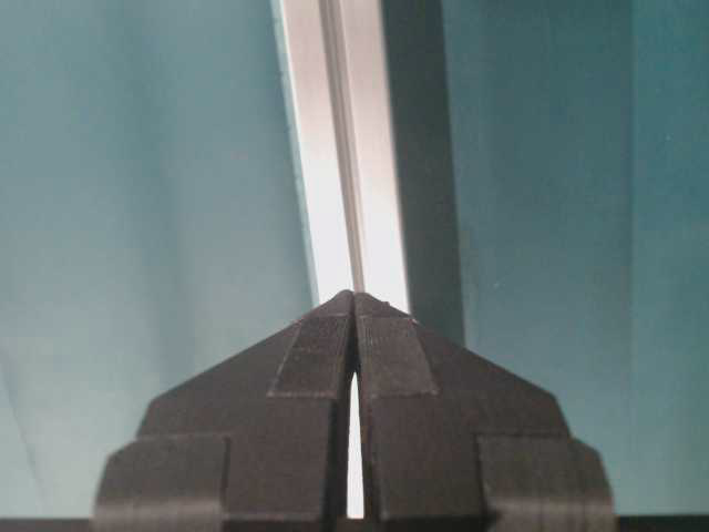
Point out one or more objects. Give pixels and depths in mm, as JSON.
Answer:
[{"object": "rail", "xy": [342, 143], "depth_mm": 225}]

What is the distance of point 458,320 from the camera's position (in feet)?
0.960

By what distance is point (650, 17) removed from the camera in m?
0.250

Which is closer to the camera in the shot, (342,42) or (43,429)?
(342,42)

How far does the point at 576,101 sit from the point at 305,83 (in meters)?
0.104

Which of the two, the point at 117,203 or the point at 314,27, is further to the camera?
the point at 117,203

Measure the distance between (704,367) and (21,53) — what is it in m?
0.292

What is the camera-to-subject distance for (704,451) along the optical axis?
1.012 ft

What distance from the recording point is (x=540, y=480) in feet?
0.229

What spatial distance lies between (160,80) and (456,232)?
0.125m

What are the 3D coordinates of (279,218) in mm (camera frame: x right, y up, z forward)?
(-28, 22, 282)

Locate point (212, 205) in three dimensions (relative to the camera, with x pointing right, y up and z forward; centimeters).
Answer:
(-5.4, 2.8, 28.1)

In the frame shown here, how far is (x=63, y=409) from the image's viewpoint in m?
0.314

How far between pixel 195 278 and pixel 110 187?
4.8cm

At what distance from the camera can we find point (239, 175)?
0.908 ft

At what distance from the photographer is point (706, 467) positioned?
31.1 centimetres

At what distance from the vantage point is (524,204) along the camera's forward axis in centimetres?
27.4

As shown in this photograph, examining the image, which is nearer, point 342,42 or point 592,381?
point 342,42
